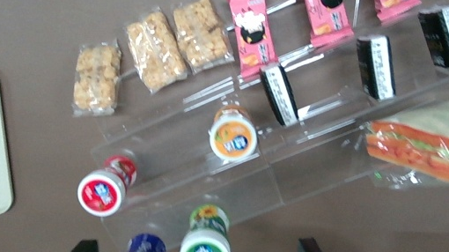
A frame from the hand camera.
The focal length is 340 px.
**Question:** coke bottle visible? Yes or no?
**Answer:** No

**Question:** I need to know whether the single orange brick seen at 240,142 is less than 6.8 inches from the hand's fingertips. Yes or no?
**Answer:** No single orange brick in view

